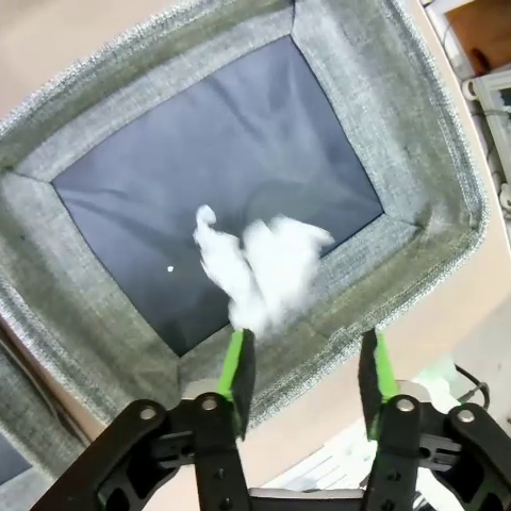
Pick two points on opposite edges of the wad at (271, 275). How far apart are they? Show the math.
Actual size ≈ 8.5 cm
Opposite edges: (202, 265), (312, 282)
Size in the image = sqrt((312 - 202)^2 + (282 - 265)^2) = 111 px
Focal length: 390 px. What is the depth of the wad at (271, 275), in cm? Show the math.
Distance from the camera = focal length * actual size / size in the image = 390 * 8.5 / 111 = 29.9 cm
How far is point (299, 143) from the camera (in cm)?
27.6
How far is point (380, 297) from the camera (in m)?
0.263
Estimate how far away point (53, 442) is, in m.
0.214
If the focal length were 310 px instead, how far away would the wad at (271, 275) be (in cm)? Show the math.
Distance from the camera = focal length * actual size / size in the image = 310 * 8.5 / 111 = 23.7 cm
